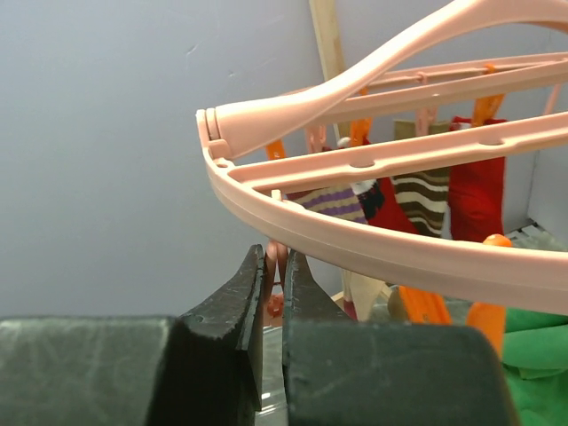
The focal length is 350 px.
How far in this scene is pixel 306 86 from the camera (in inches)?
17.41

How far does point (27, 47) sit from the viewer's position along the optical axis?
0.373 metres

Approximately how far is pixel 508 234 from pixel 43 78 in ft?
2.476

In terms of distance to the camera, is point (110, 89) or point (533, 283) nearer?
point (533, 283)

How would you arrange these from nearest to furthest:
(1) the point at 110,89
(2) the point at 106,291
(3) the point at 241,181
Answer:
(3) the point at 241,181
(1) the point at 110,89
(2) the point at 106,291

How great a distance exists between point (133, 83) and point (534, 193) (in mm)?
670

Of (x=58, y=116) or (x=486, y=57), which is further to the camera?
(x=486, y=57)

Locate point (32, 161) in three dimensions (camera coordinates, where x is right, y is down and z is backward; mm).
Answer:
(-328, -63, -438)

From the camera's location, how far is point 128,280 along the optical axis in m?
0.569

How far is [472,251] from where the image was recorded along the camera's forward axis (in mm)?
98

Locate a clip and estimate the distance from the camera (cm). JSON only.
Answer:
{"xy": [277, 257], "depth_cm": 13.0}

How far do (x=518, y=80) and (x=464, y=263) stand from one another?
165 mm

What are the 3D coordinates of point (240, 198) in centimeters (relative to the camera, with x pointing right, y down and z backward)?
(-1.9, -0.5, -13.3)

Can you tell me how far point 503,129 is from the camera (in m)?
0.150

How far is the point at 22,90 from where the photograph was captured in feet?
1.291

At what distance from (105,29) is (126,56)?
0.031m

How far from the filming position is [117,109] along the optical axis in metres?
0.422

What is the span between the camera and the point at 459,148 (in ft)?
0.487
